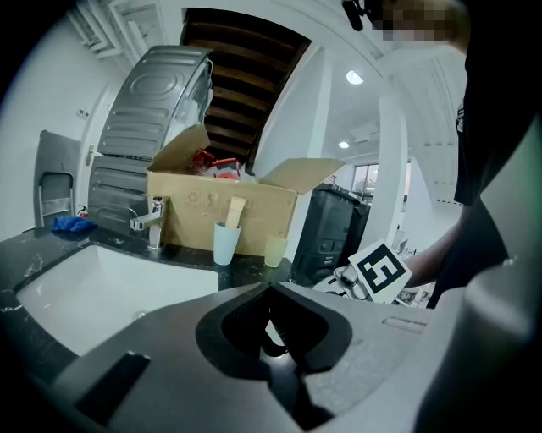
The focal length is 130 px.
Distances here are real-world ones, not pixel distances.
[request] Please give distance of point [163, 301] from point [293, 142]. Reply in plain English.
[reply] I'd say 114.1 centimeters.
[request] Please report the distance between the lens and point [357, 293]. Reply in plain English.
[reply] Maybe 15.5 centimeters.
[request] For my depth test, please say which of point [293, 142] and point [186, 239] is the farther object. Reply in plain English.
[reply] I think point [293, 142].
